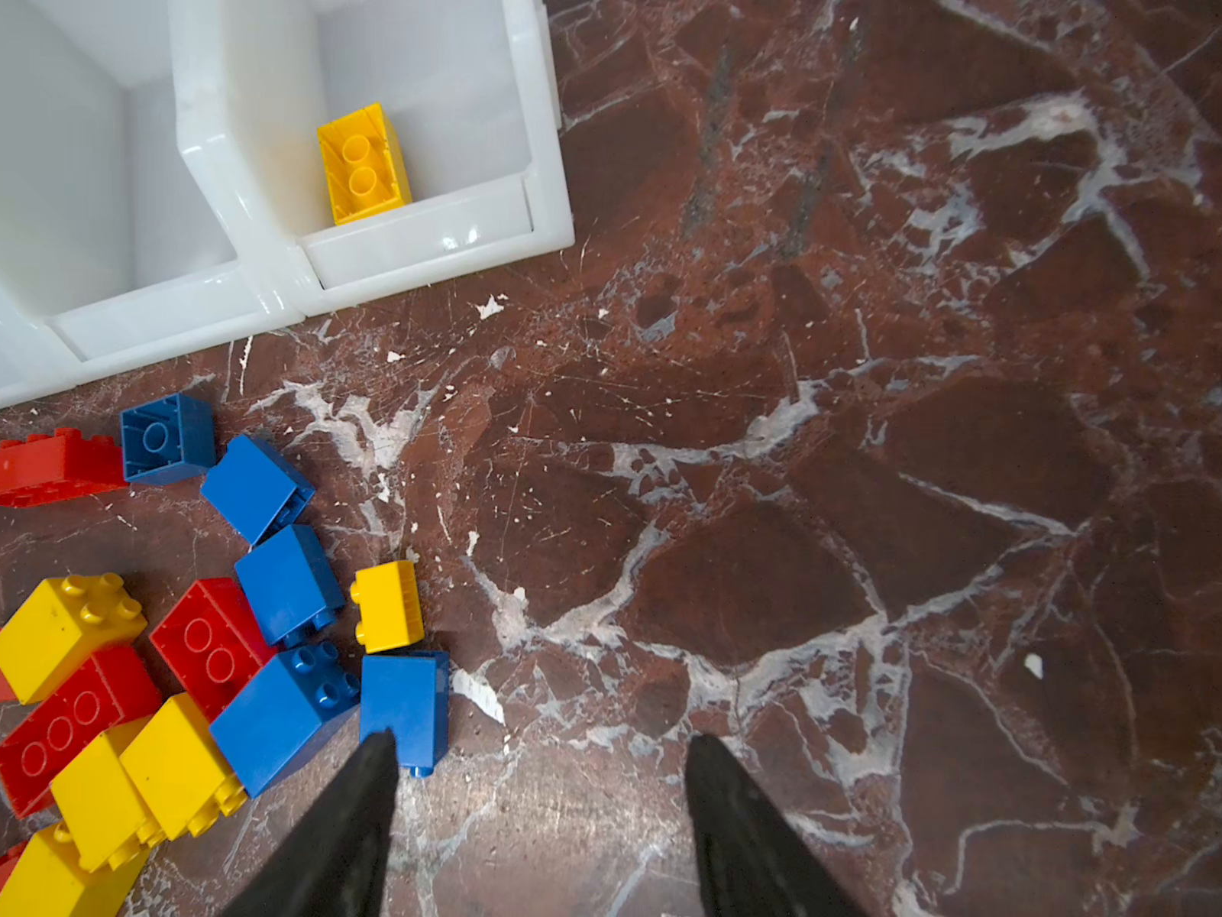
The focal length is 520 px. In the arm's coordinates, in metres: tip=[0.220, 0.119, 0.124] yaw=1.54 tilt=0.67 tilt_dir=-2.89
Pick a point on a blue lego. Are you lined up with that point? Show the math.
Blue lego: pixel (408, 679)
Where the gripper would land if lowered straight down: (591, 646)
Gap right in the image ≈ -0.072 m
Gap up in the image ≈ -0.011 m
Image right, in the arm's axes = (cos(yaw), sin(yaw)) = (cos(1.54), sin(1.54)) = (0.031, 1.000)
Image up, in the arm's axes = (-sin(yaw), cos(yaw)) = (-1.000, 0.031)
Move = gap right × image right + gap up × image up = -0.072 × (0.031, 1.000) + (-0.011) × (-1.000, 0.031) = (0.009, -0.072) m
Goal = tip + move = (0.220, 0.119) + (0.009, -0.072) = (0.229, 0.047) m
Length of the move = √(0.009² + (-0.072)²) = 0.073 m
Lined up (within 0.02 m)? 0.073 ≥ 0.02, so no
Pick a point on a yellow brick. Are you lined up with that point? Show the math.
Yellow brick: pixel (76, 616)
Where the gripper would land if lowered straight down: (591, 646)
Gap right in the image ≈ -0.220 m
Gap up in the image ≈ 0.009 m
Image right, in the arm's axes = (cos(yaw), sin(yaw)) = (cos(1.54), sin(1.54)) = (0.031, 1.000)
Image up, in the arm's axes = (-sin(yaw), cos(yaw)) = (-1.000, 0.031)
Move = gap right × image right + gap up × image up = -0.220 × (0.031, 1.000) + 0.009 × (-1.000, 0.031) = (-0.016, -0.220) m
Goal = tip + move = (0.220, 0.119) + (-0.016, -0.220) = (0.204, -0.101) m
Length of the move = √((-0.016)² + (-0.220)²) = 0.221 m
Lined up (within 0.02 m)? 0.221 ≥ 0.02, so no
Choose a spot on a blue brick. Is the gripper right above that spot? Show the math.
Blue brick: pixel (255, 488)
Where the gripper would land if lowered straight down: (591, 646)
Gap right in the image ≈ -0.147 m
Gap up in the image ≈ 0.062 m
Image right, in the arm's axes = (cos(yaw), sin(yaw)) = (cos(1.54), sin(1.54)) = (0.031, 1.000)
Image up, in the arm's axes = (-sin(yaw), cos(yaw)) = (-1.000, 0.031)
Move = gap right × image right + gap up × image up = -0.147 × (0.031, 1.000) + 0.062 × (-1.000, 0.031) = (-0.067, -0.145) m
Goal = tip + move = (0.220, 0.119) + (-0.067, -0.145) = (0.153, -0.026) m
Length of the move = √((-0.067)² + (-0.145)²) = 0.160 m
Lined up (within 0.02 m)? 0.160 ≥ 0.02, so no
